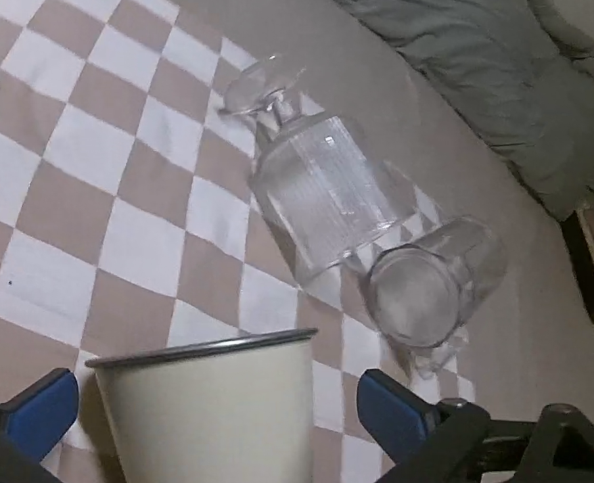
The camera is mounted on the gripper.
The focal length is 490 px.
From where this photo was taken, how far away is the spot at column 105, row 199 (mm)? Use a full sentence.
From the viewpoint of this photo, the spot at column 105, row 199 is 214 mm away.

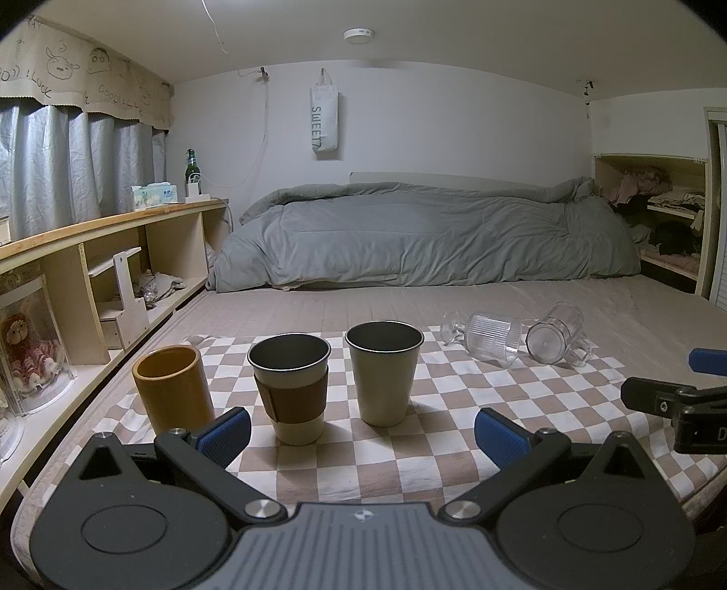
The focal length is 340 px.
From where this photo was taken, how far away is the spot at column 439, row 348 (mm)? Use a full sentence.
From the viewpoint of this photo, the spot at column 439, row 348 is 554 mm away.

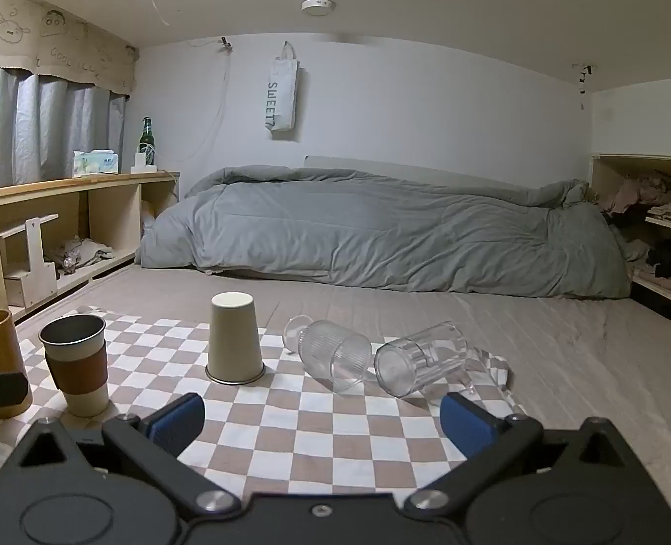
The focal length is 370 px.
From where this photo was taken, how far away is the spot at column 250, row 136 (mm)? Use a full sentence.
From the viewpoint of this photo, the spot at column 250, row 136 is 1464 mm away.

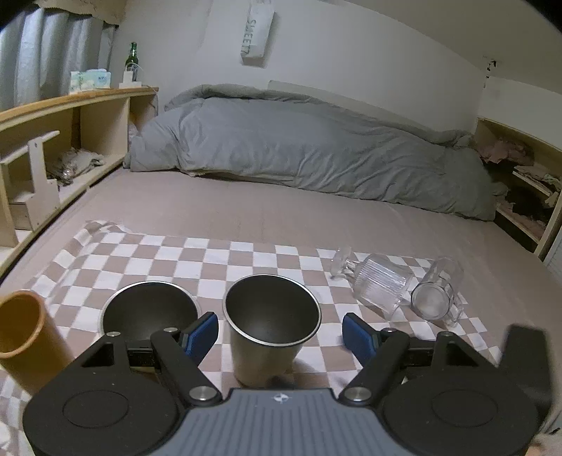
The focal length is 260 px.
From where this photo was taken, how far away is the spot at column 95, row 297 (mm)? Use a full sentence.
From the viewpoint of this photo, the spot at column 95, row 297 is 293 mm away.

